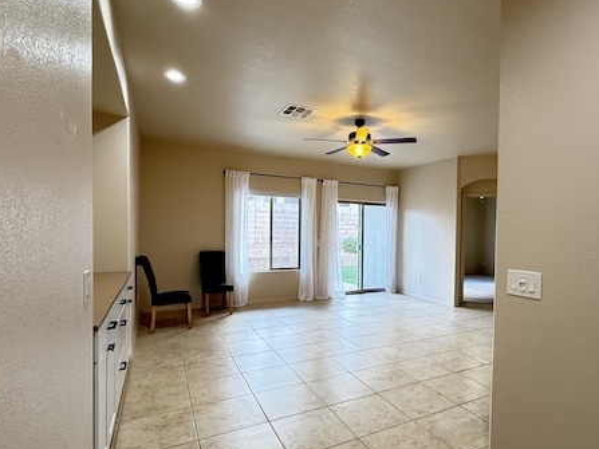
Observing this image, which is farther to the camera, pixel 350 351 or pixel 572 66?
pixel 350 351

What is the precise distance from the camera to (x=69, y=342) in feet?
3.88

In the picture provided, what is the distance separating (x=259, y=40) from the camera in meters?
2.59

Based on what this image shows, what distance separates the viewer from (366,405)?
2545mm

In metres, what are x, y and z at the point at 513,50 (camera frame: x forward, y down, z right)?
(1.58, -0.82, 1.02)

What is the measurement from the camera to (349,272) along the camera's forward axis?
7.51 metres

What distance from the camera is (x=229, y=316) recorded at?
5.38 metres

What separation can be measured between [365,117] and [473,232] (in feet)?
25.9

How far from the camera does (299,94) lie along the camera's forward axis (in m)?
3.48

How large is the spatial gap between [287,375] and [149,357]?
4.98ft

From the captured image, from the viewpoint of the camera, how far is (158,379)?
3193 mm

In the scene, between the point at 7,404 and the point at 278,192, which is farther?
the point at 278,192

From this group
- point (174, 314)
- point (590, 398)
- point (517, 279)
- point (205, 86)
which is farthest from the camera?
point (174, 314)

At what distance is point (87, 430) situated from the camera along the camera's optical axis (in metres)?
1.46

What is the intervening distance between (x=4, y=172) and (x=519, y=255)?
69.3 inches

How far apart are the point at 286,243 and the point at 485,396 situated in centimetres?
443

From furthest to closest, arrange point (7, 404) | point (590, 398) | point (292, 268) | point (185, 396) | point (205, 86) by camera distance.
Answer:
point (292, 268) > point (205, 86) > point (185, 396) > point (590, 398) > point (7, 404)

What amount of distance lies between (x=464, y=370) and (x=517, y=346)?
1.88 meters

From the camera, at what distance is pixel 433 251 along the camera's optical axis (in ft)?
20.7

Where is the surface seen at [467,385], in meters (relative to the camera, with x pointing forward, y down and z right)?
(2.80, 1.39, 1.45)

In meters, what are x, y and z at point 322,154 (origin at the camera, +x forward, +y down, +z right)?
(6.06, -1.16, 0.43)

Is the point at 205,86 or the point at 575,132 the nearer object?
the point at 575,132

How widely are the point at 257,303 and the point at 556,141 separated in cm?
542
